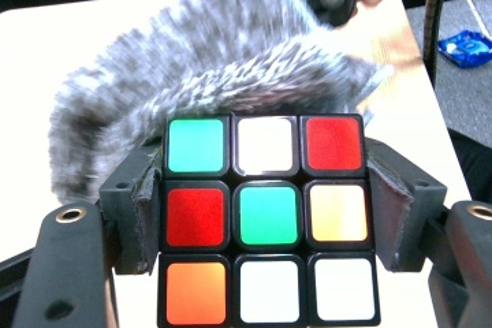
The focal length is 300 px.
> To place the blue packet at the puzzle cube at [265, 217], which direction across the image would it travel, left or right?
Left
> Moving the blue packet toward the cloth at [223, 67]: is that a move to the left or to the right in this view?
Left
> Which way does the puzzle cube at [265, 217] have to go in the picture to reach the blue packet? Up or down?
Up
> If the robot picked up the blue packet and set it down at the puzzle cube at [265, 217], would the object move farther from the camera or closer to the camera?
Closer
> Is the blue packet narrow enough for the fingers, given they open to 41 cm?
Yes
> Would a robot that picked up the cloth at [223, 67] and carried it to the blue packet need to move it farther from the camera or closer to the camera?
Farther
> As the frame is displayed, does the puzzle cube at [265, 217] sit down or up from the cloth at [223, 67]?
Down
